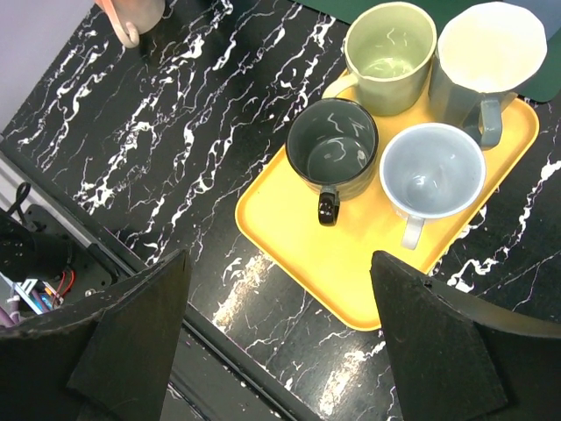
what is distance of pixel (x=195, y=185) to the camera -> 460 millimeters
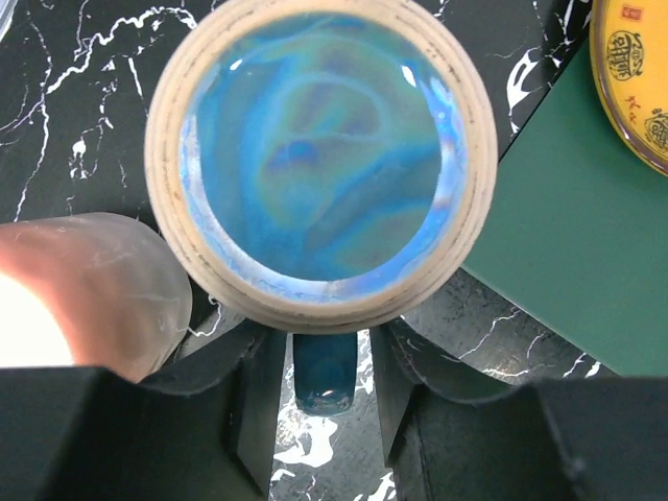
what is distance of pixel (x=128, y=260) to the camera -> 160 millimeters
